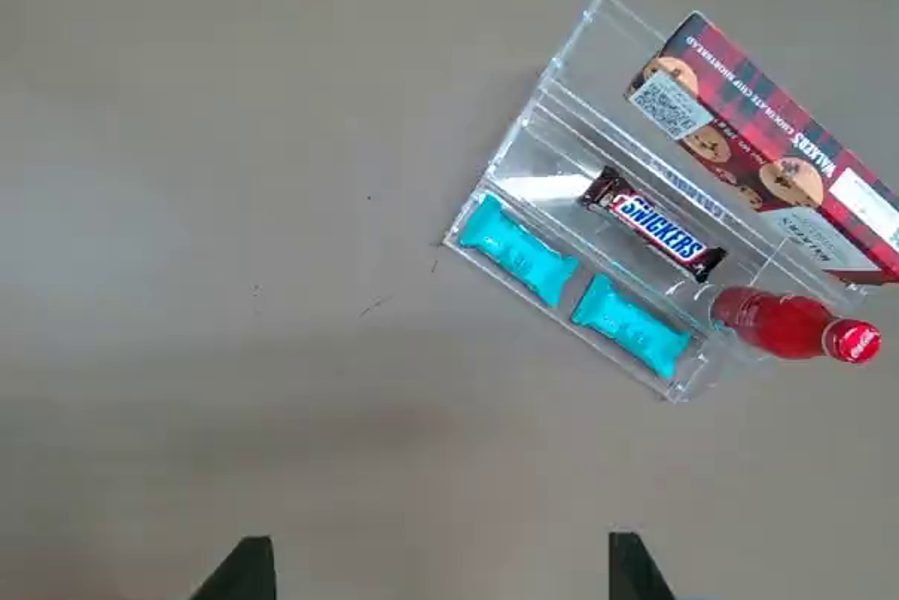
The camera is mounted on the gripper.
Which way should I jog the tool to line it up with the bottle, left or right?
Going by the photo, right.

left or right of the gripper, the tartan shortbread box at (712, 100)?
Right.

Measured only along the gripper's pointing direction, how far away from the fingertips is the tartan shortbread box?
Around 23.8 cm to go.

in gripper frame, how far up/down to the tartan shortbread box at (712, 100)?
Go 18.0 cm up.

